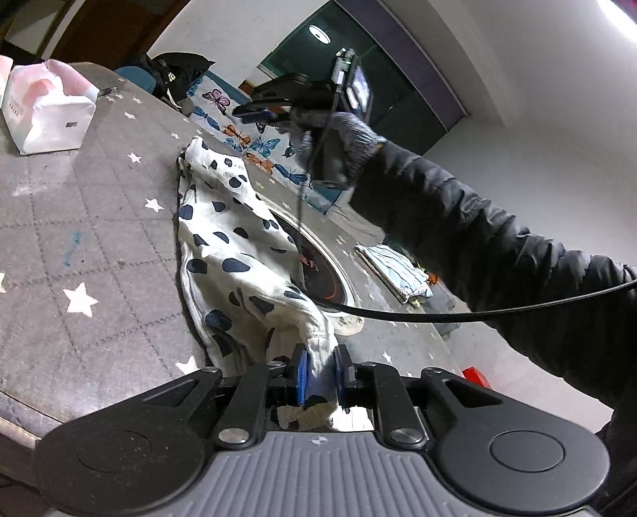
Looking at the round inset cooktop at pixel 323,274 and the folded cloth at pixel 392,270, the camera sits closer to the round inset cooktop.
In terms of distance to the camera, between the star-printed tablecloth at pixel 99,222 and the surface at 284,55 the larger belongs to the surface at 284,55.
Seen from the camera, the surface at 506,381 lies at a depth of 163 cm.
